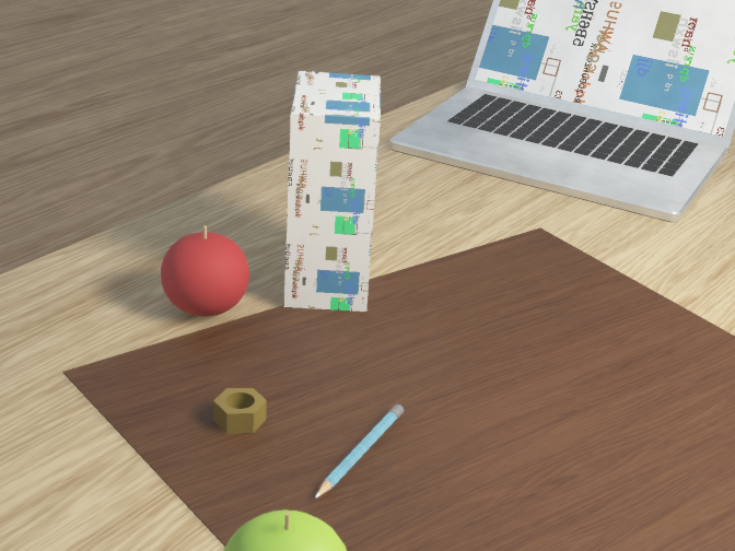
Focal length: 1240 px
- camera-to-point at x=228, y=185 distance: 1.24 meters.
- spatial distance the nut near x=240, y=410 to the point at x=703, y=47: 0.81 meters.
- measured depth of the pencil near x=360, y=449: 0.85 meters.
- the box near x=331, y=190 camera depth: 0.98 meters.
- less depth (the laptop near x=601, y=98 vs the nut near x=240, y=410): The nut.
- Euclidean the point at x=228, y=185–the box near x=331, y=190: 0.29 meters.
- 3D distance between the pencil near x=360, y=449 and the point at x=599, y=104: 0.74 meters.
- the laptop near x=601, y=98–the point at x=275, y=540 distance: 0.92 meters.
